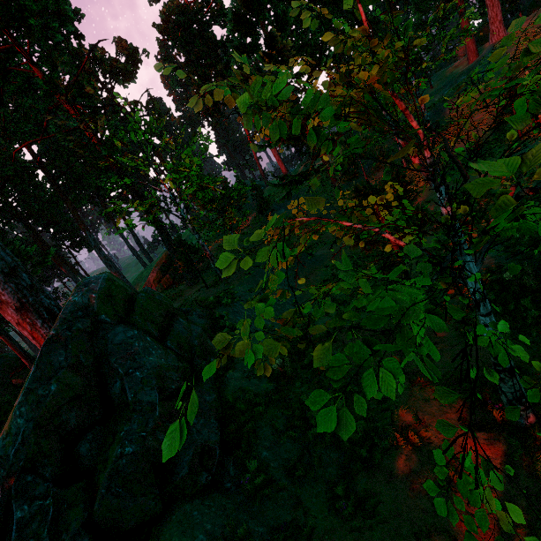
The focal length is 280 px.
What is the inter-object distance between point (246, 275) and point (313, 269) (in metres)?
4.49

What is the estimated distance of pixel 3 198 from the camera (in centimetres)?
3445

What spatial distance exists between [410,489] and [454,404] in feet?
6.16

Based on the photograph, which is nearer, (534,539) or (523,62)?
(534,539)

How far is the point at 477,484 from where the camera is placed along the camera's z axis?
1.71m

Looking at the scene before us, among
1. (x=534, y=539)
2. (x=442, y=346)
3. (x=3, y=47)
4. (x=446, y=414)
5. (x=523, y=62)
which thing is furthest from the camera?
(x=3, y=47)

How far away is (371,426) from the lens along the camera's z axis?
20.5ft

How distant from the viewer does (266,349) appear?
1.96 metres

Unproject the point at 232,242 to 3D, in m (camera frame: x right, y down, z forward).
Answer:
(-0.18, -0.13, 1.30)

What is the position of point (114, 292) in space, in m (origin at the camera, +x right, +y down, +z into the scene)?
(-4.97, 0.71, 8.90)

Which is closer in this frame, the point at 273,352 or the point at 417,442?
the point at 273,352

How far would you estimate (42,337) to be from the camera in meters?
10.3

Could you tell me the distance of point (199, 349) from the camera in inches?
350

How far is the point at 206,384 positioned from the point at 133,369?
197 cm

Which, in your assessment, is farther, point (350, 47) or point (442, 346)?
point (442, 346)

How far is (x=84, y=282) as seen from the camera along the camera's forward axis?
8.98 m

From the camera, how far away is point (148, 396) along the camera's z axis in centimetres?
630

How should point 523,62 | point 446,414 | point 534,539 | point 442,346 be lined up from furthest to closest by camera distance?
point 442,346 > point 446,414 > point 523,62 > point 534,539

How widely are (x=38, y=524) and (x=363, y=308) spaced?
1037 centimetres

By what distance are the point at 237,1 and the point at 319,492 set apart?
78.1 feet

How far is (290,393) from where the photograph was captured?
750 centimetres

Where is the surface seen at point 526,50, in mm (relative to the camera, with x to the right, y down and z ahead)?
(1447, -1242, 1635)

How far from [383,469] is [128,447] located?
517cm
